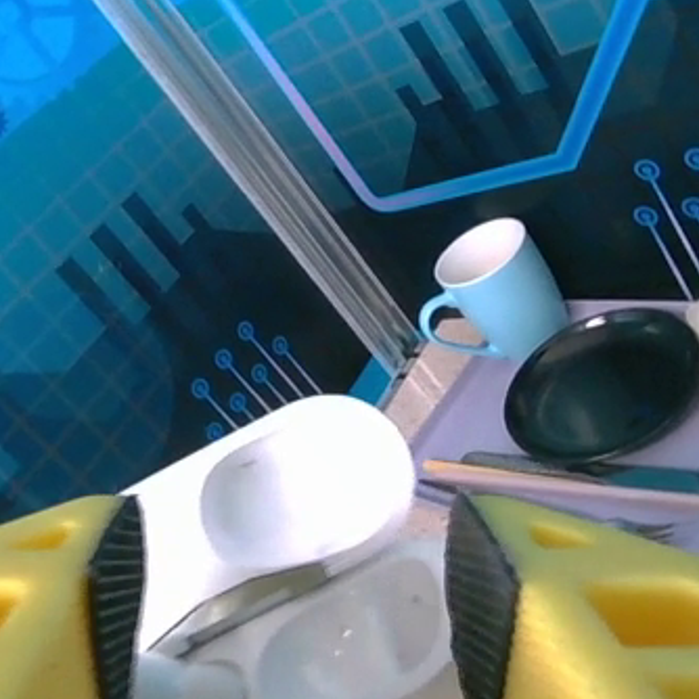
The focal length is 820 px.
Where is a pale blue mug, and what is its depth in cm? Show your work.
Location: (492, 273)
Endpoints: (452, 245), (521, 359)
Apparent size = sqrt((521 - 452)^2 + (359 - 245)^2) = 133 px
Physical size ≈ 11.2 cm
Depth = focal length * physical size / apparent size = 820 * 11.2 / 133 = 69.1 cm
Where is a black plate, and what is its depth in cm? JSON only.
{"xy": [618, 377], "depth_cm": 60.3}
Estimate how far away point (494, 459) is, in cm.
62.0
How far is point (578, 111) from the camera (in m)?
0.589
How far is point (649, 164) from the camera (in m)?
0.583
